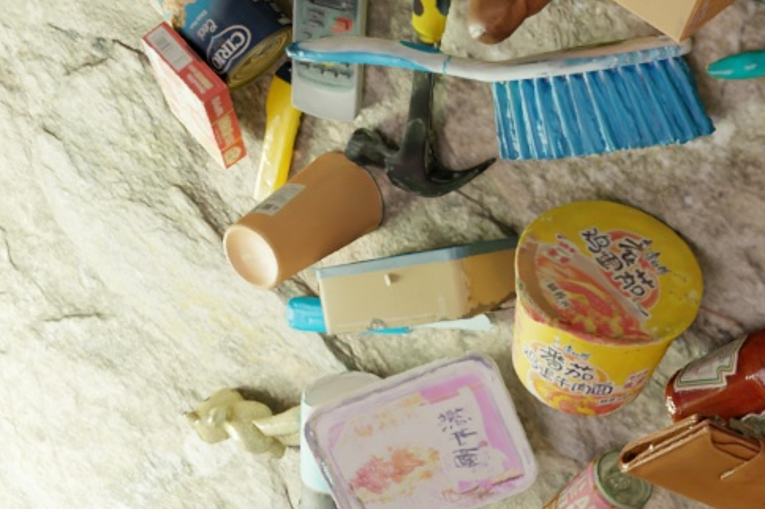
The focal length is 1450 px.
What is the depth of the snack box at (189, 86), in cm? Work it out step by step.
Opposite edges: (146, 33), (245, 156)
Actual size parallel to the image plane ≈ 13.0 cm
Size in the image = √((245 − 146)² + (156 − 33)²) = 158 px
Distance = focal length × actual size ÷ size in the image = 1450 × 13.0 ÷ 158 = 119.3 cm
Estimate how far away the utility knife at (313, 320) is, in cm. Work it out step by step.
Opposite edges: (285, 305), (494, 327)
Actual size parallel to the image plane ≈ 18.4 cm
Size in the image = √((494 − 285)² + (327 − 305)²) = 210 px
Distance = focal length × actual size ÷ size in the image = 1450 × 18.4 ÷ 210 = 127.0 cm
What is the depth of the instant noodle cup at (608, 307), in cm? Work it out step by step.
Opposite edges: (607, 200), (607, 414)
Actual size parallel to the image plane ≈ 15.9 cm
Size in the image = 414 − 200 = 214 px
Distance = focal length × actual size ÷ size in the image = 1450 × 15.9 ÷ 214 = 107.7 cm
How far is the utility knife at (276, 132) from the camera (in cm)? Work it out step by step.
Opposite edges: (289, 63), (274, 191)
Actual size parallel to the image plane ≈ 10.9 cm
Size in the image = √((289 − 274)² + (191 − 63)²) = 129 px
Distance = focal length × actual size ÷ size in the image = 1450 × 10.9 ÷ 129 = 122.5 cm
